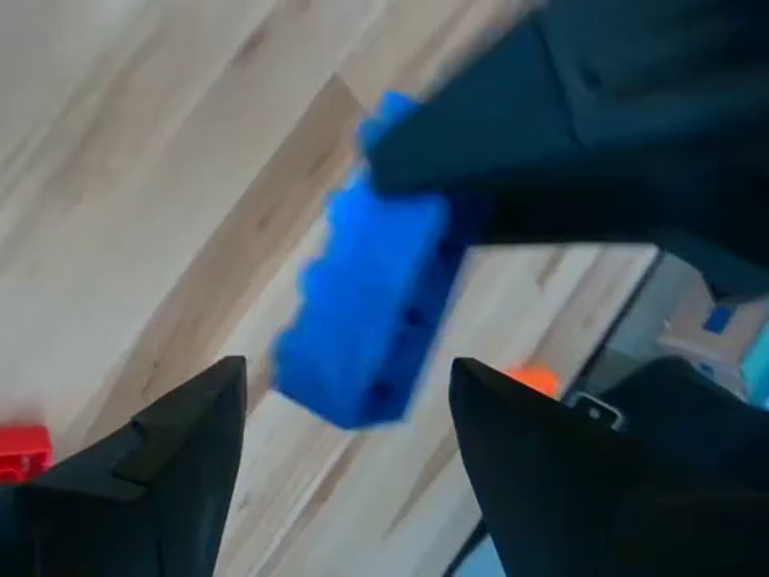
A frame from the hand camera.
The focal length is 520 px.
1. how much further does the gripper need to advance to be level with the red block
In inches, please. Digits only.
3.2
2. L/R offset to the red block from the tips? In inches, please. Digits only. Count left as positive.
5.3
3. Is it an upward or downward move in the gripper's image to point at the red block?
down
